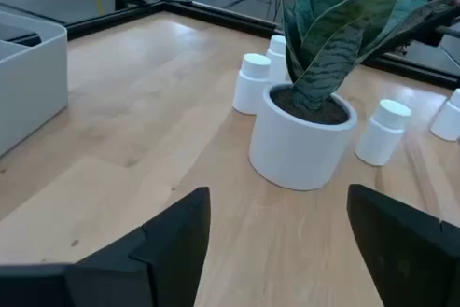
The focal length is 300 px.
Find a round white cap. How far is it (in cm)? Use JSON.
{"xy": [257, 62], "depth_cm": 36.2}
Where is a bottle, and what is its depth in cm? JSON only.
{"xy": [384, 128], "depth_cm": 33.1}
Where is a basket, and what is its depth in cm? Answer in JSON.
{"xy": [7, 75], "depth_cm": 23.8}
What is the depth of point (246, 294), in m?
0.201
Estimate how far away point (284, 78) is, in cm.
49.9
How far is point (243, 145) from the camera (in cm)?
34.0
